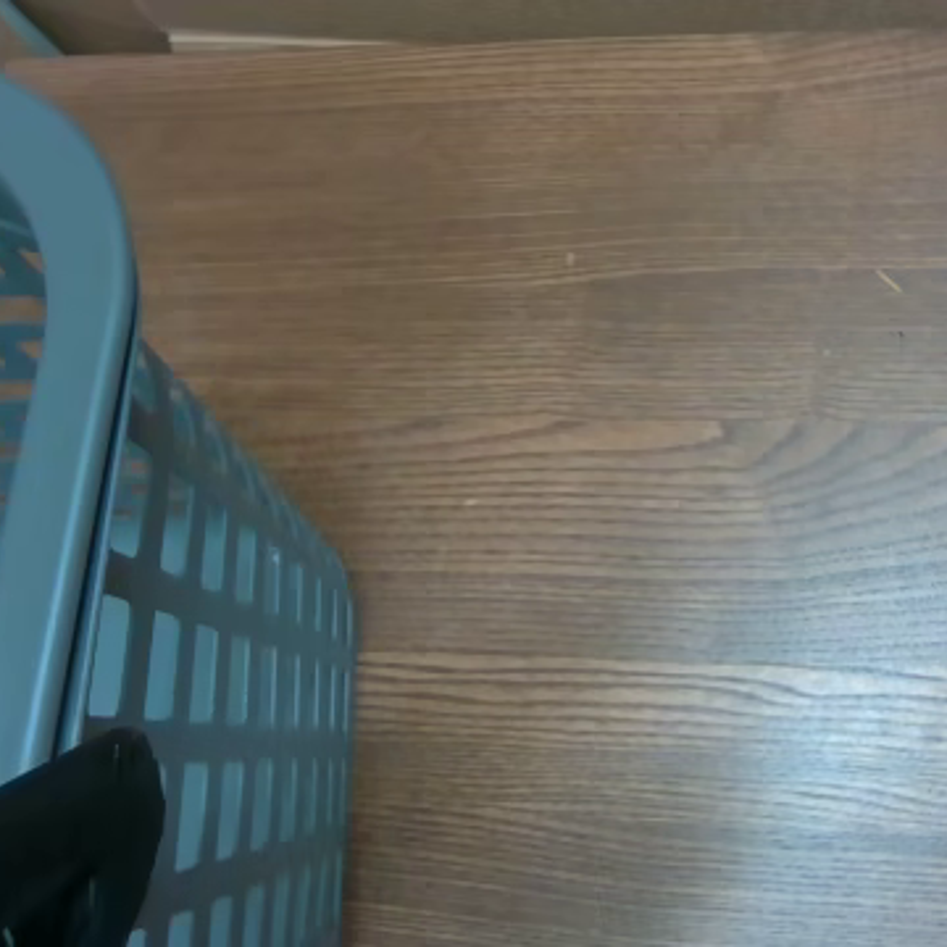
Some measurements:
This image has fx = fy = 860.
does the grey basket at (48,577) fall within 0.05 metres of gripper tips No.
